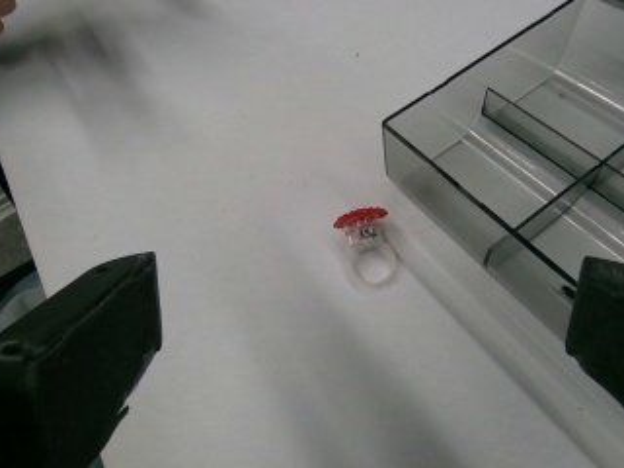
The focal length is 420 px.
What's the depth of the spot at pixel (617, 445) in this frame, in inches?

The spot at pixel (617, 445) appears at a camera distance of 5.4in.

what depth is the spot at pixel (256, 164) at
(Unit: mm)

Relative to the camera, the spot at pixel (256, 164) sits at a depth of 229mm.

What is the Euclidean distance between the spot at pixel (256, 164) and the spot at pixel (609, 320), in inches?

The spot at pixel (256, 164) and the spot at pixel (609, 320) sit about 7.2in from each other.

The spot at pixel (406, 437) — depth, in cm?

Seen from the camera, the spot at pixel (406, 437) lies at a depth of 15.0cm.

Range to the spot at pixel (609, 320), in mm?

From the viewpoint of this photo, the spot at pixel (609, 320) is 78mm away.

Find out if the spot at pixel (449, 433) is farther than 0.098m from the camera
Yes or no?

yes

